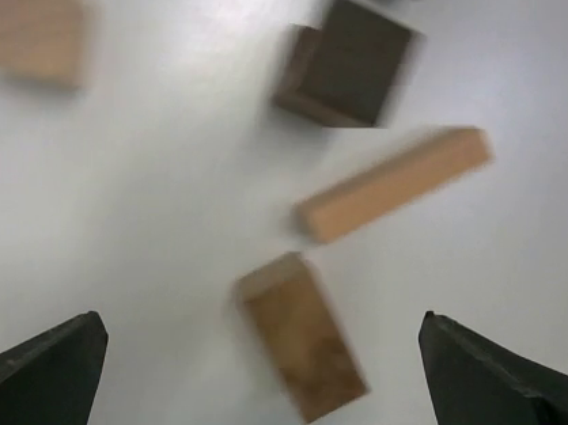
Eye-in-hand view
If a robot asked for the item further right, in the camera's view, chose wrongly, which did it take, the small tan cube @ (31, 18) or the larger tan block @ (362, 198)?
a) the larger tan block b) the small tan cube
b)

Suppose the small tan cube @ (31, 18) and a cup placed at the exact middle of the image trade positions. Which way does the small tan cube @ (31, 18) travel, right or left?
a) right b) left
a)

